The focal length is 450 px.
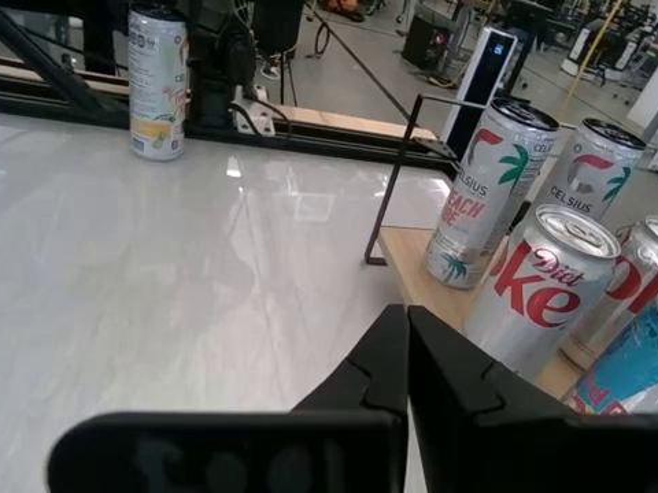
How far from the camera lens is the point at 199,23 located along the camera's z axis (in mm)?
506

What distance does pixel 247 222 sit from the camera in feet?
1.577

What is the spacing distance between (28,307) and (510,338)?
338 millimetres

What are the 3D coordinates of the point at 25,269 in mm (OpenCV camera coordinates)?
(-235, 18, 363)

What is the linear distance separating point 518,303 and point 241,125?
466 mm

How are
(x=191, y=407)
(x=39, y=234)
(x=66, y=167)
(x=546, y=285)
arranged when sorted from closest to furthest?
1. (x=546, y=285)
2. (x=191, y=407)
3. (x=39, y=234)
4. (x=66, y=167)

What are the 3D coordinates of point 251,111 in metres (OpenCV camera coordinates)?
(-0.108, -0.192, 0.642)

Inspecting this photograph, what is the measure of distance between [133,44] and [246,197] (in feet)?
0.611

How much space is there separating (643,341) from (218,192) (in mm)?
432

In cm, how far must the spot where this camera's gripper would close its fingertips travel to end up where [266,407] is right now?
23.3

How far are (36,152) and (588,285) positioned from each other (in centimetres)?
53.6

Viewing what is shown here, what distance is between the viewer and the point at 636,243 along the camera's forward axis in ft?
0.955

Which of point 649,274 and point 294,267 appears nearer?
point 649,274

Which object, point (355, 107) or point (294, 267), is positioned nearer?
point (294, 267)

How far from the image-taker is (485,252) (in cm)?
36.3

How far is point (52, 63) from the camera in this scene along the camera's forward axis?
1.716 ft

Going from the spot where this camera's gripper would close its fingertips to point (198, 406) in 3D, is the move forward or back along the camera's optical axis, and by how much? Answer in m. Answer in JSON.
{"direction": "forward", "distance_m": 0.195}

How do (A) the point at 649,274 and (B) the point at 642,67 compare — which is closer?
(A) the point at 649,274

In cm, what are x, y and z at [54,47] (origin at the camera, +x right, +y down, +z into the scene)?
(-32.3, -23.6, 55.0)

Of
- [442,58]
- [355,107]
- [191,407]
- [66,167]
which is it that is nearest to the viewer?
[191,407]

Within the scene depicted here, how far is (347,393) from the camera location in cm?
6.3

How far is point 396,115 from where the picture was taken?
287.8cm

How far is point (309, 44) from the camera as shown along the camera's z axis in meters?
3.758

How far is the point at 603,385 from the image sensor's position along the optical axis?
0.211m

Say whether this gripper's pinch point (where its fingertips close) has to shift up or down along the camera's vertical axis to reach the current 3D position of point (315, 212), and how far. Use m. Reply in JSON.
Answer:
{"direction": "up", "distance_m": 0.058}

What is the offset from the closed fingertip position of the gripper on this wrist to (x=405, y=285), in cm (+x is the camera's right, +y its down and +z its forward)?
(4.7, 1.5, 27.3)

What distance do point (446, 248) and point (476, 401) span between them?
0.325 m
